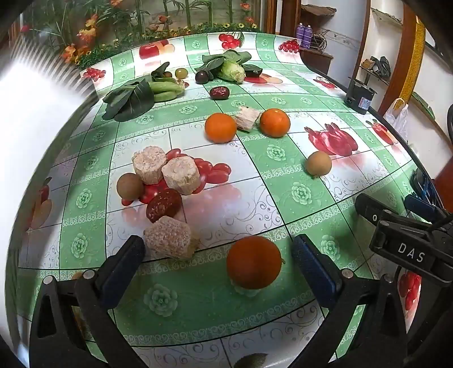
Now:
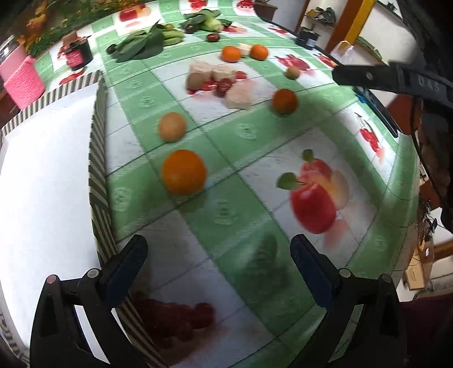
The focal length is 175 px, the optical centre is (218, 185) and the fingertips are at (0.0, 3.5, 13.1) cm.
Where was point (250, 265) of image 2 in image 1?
out of view
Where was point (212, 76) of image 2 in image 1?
[161, 176]
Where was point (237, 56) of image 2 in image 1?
[230, 131]
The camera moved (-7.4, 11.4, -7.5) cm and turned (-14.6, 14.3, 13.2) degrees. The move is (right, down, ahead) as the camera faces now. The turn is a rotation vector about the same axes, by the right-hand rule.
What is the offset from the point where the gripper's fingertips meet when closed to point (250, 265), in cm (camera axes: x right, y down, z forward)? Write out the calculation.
In image 1: out of view, so can't triangulate
Estimated depth ≈ 12.2 cm
Right of the camera ≈ 2.5 cm
Down from the camera ≈ 6.1 cm
Offset = (right, down, depth) − fingertips = (2.5, 6.1, 12.2) − (0.0, 3.5, 13.1) = (2.5, 2.6, -0.9) cm
If I closed now, would that point be between the fingertips? no
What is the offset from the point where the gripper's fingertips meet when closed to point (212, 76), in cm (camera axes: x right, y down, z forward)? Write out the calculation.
In image 1: (161, 176)
Lens distortion: large, but it has little effect on this depth
With the camera's turn undone = (161, 176) rotated by (14.6, -14.3, -13.2) degrees = (97, 147)
Parallax in x = 97 − 212 = -115 px
Pixels from centre = 97 − 218 = -121 px
Depth = (focal length × move right − pixels from centre × move ahead) ÷ parallax = (175 × (-7.4) − (-121) × (-7.5)) ÷ (-115) = (-1295 − 907.5) ÷ (-115) = -2202.5 ÷ (-115) = 19.2 cm
Right of the camera ≈ -0.7 cm
Down from the camera ≈ -14.0 cm
Offset = (right, down, depth) − fingertips = (-0.7, -14.0, 19.2) − (0.0, 3.5, 13.1) = (-0.7, -17.5, 6.1) cm
If I closed now, would that point be between the fingertips? no
